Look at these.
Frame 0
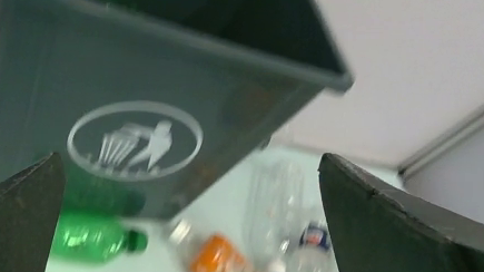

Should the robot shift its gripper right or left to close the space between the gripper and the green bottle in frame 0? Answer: left
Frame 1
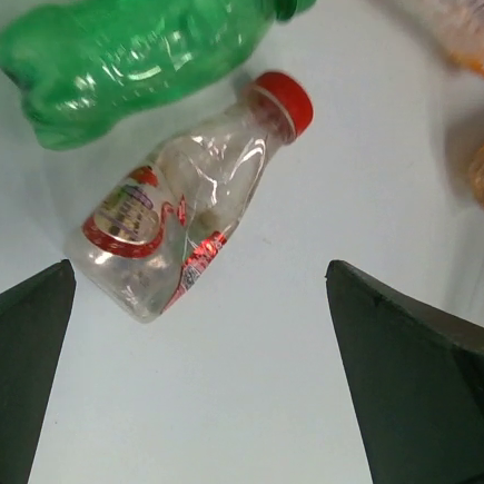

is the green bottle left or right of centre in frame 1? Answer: left
